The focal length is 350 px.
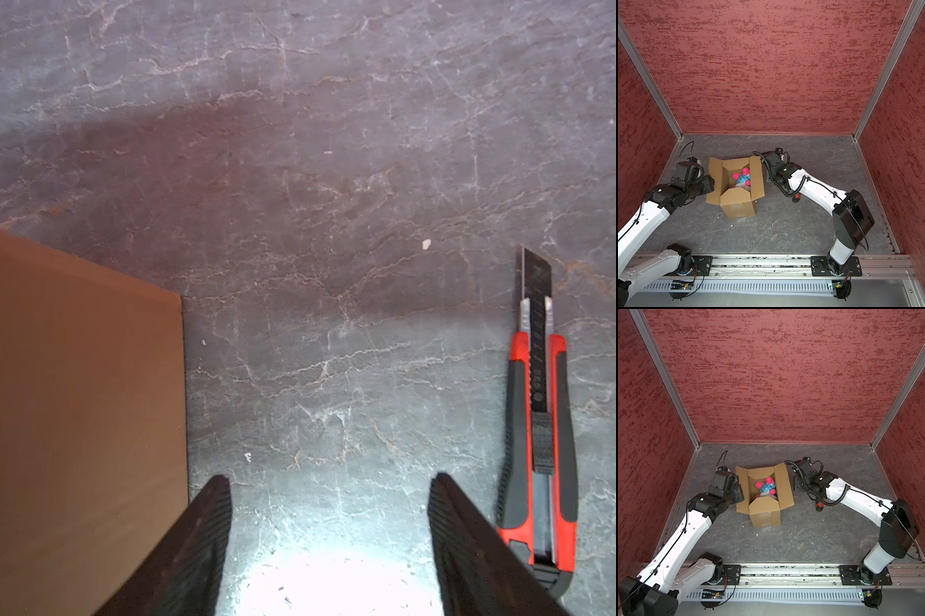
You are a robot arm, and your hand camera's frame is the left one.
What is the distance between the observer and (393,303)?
23.5 cm

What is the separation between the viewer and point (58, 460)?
0.14m

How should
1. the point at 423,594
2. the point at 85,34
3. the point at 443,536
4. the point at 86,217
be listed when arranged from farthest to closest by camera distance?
1. the point at 85,34
2. the point at 86,217
3. the point at 423,594
4. the point at 443,536

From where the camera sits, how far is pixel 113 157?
0.29 metres

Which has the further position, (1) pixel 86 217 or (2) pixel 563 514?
(1) pixel 86 217

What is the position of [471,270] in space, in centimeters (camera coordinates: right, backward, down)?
(11.2, -22.9, -2.4)

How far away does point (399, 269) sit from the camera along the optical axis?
0.780 ft

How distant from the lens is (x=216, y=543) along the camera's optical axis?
9.1 centimetres

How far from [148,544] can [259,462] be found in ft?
0.24

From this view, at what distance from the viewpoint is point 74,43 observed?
12.41 inches

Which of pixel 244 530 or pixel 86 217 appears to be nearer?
pixel 244 530

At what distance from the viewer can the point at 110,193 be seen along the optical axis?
11.27 inches

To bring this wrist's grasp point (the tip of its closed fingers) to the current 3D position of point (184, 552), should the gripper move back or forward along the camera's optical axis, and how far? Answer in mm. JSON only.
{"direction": "back", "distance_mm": 24}

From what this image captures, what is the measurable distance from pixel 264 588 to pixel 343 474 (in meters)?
0.08

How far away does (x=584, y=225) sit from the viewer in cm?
22.1

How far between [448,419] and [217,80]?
0.30 meters

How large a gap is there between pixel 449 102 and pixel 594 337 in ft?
0.60

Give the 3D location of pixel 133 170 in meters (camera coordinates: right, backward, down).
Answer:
(-0.139, -0.286, -0.104)

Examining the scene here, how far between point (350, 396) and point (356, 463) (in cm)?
4.0

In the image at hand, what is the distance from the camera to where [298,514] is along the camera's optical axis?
0.23m

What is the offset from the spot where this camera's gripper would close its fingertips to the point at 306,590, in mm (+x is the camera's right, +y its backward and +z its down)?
(-4, -125, 116)

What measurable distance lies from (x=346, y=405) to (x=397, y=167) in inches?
6.38

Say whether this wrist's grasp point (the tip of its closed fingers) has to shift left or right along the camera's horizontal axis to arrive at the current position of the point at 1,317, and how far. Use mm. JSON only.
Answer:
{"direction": "left", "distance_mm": 104}

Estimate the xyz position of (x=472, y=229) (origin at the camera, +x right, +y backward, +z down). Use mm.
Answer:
(115, -233, -51)

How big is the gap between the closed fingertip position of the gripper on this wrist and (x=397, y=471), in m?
0.14

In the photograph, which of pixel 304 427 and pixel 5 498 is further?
pixel 304 427

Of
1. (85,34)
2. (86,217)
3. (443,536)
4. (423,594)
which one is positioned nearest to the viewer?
(443,536)
